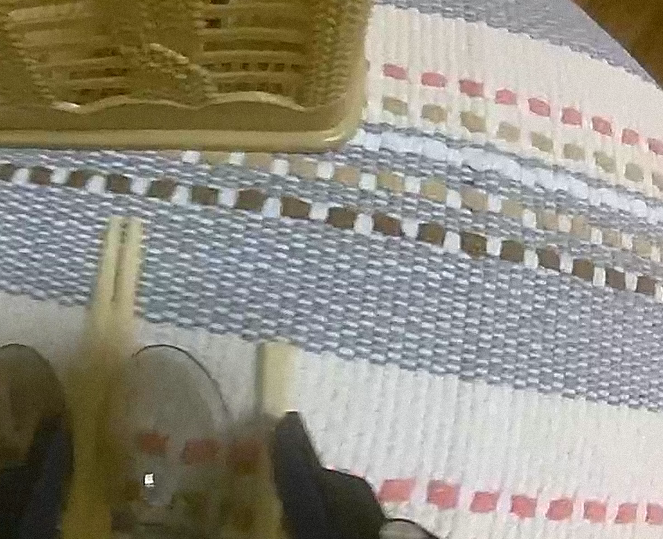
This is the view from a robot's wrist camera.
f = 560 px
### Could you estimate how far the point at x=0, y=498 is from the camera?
The point at x=0, y=498 sits 73 millimeters from the camera.

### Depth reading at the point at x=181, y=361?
Seen from the camera, the point at x=181, y=361 lies at a depth of 139 millimeters.

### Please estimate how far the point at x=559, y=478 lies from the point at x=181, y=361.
Going straight from the point at x=559, y=478 to the point at x=181, y=361 covers 113 millimeters.

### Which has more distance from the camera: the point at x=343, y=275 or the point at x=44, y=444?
Given the point at x=44, y=444 and the point at x=343, y=275, the farther one from the lens is the point at x=343, y=275.

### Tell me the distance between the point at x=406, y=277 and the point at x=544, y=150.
The distance of the point at x=406, y=277 from the point at x=544, y=150 is about 69 millimeters.

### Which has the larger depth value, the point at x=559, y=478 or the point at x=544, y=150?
Of the point at x=559, y=478 and the point at x=544, y=150, the more distant from the viewpoint is the point at x=544, y=150.

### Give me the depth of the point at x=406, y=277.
The distance between the camera and the point at x=406, y=277 comes out to 153 millimeters.

